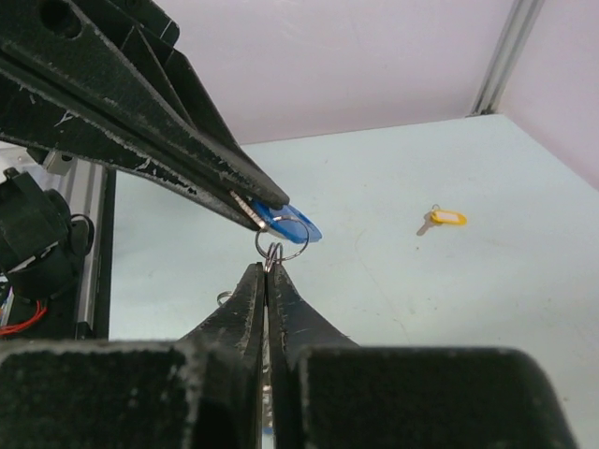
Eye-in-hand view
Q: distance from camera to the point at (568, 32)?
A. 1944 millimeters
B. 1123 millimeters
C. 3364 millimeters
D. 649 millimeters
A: D. 649 millimeters
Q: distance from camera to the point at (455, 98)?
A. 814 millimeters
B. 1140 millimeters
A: A. 814 millimeters
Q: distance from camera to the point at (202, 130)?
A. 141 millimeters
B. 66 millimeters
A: A. 141 millimeters
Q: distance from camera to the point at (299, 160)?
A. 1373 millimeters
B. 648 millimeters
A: B. 648 millimeters
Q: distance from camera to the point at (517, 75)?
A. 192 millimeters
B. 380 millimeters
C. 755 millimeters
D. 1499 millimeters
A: C. 755 millimeters
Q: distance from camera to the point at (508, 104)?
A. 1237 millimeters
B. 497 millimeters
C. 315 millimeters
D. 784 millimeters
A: D. 784 millimeters
